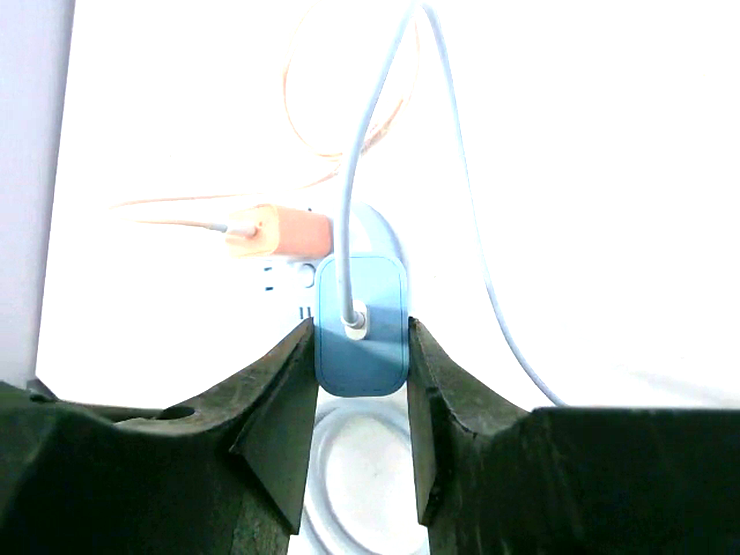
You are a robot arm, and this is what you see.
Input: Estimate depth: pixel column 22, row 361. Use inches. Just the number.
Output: 21.9
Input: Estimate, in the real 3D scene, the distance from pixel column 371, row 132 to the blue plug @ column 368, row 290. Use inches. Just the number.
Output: 6.6
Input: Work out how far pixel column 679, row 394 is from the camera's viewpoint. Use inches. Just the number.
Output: 7.7
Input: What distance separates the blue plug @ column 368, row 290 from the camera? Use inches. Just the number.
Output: 5.2
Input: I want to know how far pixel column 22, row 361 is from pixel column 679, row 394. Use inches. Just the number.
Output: 26.8
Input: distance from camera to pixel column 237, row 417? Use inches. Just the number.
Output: 2.8
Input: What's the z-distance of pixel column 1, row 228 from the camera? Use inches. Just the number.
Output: 19.9
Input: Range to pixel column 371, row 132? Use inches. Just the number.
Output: 10.8
